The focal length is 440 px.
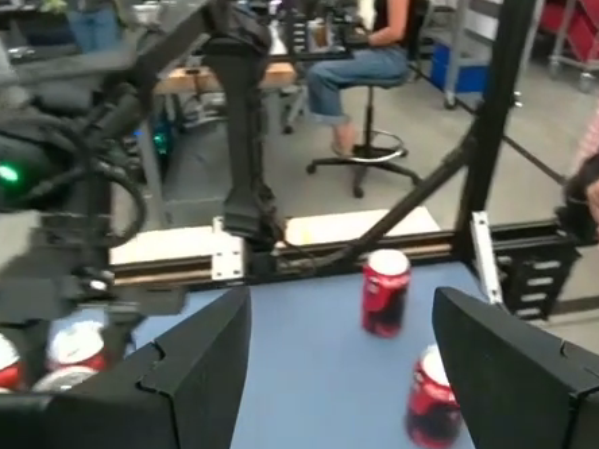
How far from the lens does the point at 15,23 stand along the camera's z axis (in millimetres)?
3704

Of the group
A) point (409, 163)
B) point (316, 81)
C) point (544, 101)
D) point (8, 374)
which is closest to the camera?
point (8, 374)

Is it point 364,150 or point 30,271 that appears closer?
point 30,271

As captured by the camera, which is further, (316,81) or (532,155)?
(532,155)

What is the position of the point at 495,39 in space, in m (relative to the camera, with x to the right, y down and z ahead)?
(0.271, -0.255, 0.600)

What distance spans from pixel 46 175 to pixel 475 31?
4.488 metres

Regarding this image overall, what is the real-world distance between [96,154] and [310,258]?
19.40 inches

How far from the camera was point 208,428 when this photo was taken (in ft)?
0.241

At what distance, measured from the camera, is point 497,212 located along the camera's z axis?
243.0 cm

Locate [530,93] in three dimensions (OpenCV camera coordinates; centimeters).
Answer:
(218.5, -123.6, 409.8)

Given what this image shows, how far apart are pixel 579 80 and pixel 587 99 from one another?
63.0 centimetres

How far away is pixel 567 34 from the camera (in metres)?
4.719

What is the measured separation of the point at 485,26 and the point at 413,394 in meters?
4.379

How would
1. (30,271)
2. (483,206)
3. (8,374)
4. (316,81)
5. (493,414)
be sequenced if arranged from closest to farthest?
(493,414), (30,271), (8,374), (483,206), (316,81)

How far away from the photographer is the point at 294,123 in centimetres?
350.8

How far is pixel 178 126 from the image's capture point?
2.785m

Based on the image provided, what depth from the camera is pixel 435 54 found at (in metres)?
3.724

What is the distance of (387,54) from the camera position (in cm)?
223.8

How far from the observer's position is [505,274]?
32.46 inches

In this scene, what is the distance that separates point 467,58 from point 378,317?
11.814 ft

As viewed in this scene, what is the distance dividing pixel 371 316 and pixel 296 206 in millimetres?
1865

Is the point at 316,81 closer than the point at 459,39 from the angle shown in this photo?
Yes

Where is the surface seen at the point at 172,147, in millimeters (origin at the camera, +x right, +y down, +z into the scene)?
(-765, -461, 2629)
